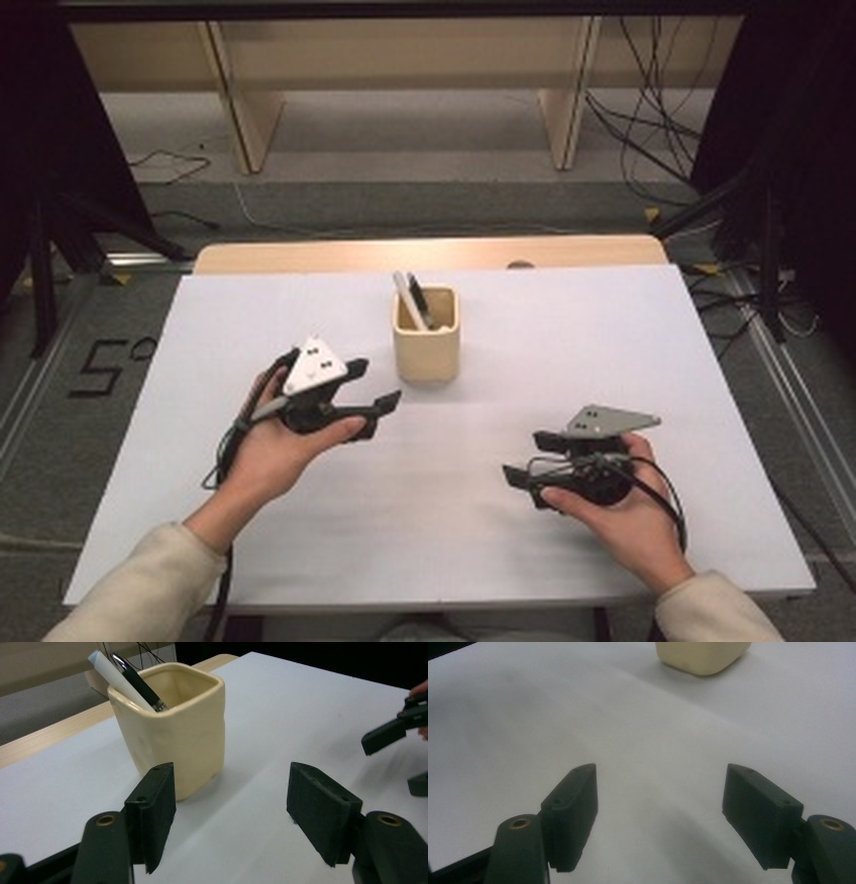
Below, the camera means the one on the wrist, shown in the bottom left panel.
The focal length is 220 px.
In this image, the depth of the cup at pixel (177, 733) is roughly 17 centimetres.
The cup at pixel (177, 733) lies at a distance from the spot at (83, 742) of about 22 centimetres.
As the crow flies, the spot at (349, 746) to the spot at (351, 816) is 27 centimetres.
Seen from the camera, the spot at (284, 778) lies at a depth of 26 centimetres.
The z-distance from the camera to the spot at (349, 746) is 30 centimetres.
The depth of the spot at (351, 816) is 7 centimetres.
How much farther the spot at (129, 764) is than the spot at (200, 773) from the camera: 6 centimetres.
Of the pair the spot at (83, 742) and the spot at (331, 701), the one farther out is the spot at (331, 701).
